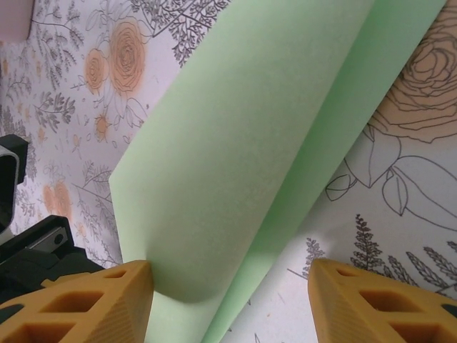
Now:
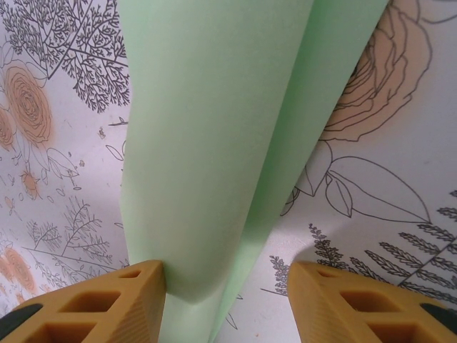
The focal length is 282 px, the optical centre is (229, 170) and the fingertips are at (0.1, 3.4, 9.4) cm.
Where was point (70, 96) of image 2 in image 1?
[167, 55]
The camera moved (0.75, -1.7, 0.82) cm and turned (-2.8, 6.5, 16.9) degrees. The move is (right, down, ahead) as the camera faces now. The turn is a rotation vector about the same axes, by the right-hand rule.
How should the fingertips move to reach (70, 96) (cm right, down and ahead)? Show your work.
Match in image 1: (167, 55)
Lens distortion: small
Corrected for the turn = (167, 55) rotated by (2.8, -6.5, -16.9) degrees = (96, 63)
Parallax in y = 63 − 96 = -33 px
Pixels from centre = 63 − 170 = -107 px
Depth = (focal length × move down − pixels from centre × move ahead) / parallax = (282 × (-1.7) − (-107) × 0.82) / (-33) = (-479.4 − (-87.74)) / (-33) = -391.66 / (-33) = 11.9 cm
Right of the camera = (x − centre x) × depth / focal length = (70 − 229) × 11.9 / 282 = -6.7 cm
Down from the camera = (y − centre y) × depth / focal length = (96 − 170) × 11.9 / 282 = -3.1 cm
From the fingertips = (right, down, depth) − fingertips = (-6.7, -3.1, 11.9) − (0.1, 3.4, 9.4) = (-6.8, -6.5, 2.5) cm
Would closing now pinch that exact spot? no
